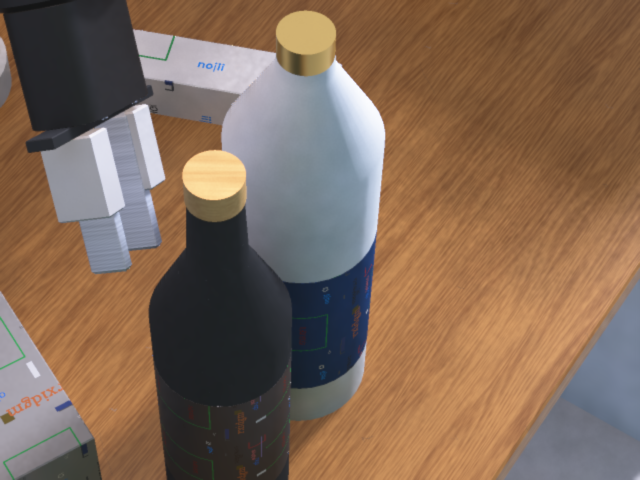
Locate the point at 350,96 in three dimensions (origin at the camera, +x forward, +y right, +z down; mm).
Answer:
(821, 16, -74)

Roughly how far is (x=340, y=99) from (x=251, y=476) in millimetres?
240

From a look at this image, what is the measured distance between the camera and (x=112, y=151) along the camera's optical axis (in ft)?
2.729

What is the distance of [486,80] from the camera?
1.192m

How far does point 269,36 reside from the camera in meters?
1.213

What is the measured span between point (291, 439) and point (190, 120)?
0.901 feet

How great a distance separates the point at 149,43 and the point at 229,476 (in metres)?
0.375

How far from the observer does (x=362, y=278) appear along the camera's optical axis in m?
0.920

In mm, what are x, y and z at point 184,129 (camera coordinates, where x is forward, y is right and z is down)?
(1156, -99, -80)

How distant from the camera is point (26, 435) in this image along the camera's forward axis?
92.4 centimetres

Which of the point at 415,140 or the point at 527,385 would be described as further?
the point at 415,140

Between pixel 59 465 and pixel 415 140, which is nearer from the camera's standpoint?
pixel 59 465

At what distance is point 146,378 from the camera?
40.59 inches

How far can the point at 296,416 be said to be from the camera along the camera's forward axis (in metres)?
1.011

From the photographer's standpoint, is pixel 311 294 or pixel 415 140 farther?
pixel 415 140

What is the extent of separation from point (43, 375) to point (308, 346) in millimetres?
159

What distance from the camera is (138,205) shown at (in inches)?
32.95
